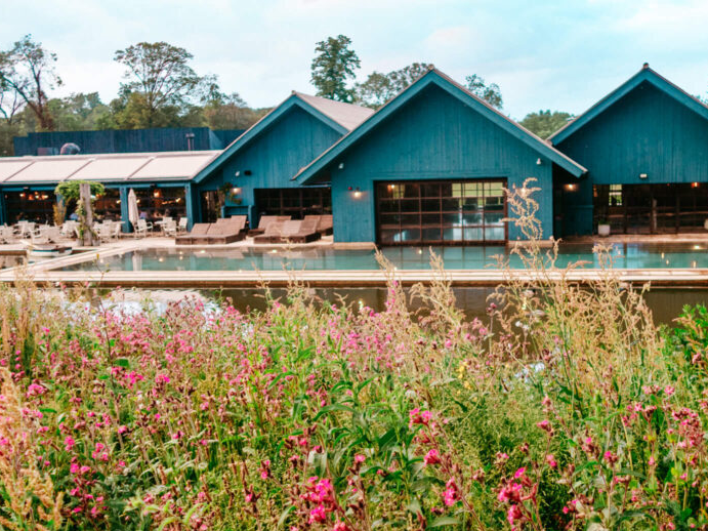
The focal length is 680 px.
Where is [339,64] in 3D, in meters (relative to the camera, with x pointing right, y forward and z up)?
(-1.15, 58.31, 17.20)

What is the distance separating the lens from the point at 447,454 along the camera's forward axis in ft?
6.70

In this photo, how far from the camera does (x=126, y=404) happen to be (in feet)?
12.9

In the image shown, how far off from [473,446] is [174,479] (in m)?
1.27

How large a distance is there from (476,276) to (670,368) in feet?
33.2

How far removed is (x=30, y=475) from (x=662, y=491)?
2.18 metres

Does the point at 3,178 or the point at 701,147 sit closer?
the point at 701,147

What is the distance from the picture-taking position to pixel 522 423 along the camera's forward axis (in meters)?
3.10

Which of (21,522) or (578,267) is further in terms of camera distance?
(578,267)

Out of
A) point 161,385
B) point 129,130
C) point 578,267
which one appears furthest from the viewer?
point 129,130

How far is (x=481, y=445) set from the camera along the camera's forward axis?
3024mm

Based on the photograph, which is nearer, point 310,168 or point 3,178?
point 310,168

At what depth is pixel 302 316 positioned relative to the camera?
235 inches

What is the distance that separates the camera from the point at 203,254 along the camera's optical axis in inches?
762

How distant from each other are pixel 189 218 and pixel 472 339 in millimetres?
25420

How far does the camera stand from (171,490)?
2664 mm

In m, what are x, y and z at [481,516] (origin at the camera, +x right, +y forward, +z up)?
(0.49, 2.55, -0.96)

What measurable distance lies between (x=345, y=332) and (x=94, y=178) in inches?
1097

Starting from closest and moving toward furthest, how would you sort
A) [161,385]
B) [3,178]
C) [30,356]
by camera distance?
1. [161,385]
2. [30,356]
3. [3,178]

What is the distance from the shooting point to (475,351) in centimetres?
392

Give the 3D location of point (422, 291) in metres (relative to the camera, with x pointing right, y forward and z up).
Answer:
(0.41, 4.03, -0.16)

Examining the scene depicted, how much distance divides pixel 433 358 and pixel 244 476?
52.2 inches

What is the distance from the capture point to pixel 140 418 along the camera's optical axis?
3.47 meters
